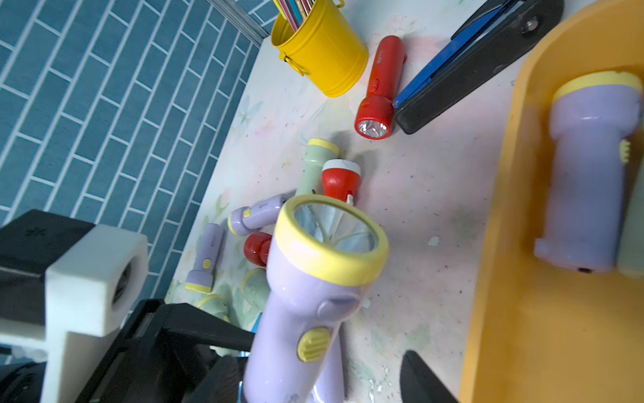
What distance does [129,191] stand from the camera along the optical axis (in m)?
0.625

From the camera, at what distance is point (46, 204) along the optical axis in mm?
534

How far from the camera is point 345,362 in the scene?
292 millimetres

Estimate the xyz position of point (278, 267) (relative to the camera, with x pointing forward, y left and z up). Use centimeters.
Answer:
(10.4, 1.7, -2.4)

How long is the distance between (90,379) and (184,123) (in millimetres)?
678

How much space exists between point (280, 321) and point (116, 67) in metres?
0.719

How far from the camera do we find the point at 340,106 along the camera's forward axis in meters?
0.445

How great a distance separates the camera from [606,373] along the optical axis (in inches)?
6.86

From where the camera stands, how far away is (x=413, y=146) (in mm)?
331

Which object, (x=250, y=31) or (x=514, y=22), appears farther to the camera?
(x=250, y=31)

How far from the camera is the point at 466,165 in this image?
28.3 cm

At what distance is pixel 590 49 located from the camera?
200mm

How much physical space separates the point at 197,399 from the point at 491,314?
16.9 centimetres

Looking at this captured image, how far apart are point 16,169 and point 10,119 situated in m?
0.087

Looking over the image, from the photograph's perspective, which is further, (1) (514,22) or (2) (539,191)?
(1) (514,22)

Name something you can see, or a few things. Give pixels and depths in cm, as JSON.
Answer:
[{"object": "lilac flashlight", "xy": [588, 174], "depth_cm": 18.7}]

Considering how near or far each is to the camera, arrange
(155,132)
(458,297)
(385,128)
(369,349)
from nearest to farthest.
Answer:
(458,297), (369,349), (385,128), (155,132)

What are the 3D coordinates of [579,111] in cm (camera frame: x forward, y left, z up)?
(19.7, -17.7, 5.7)
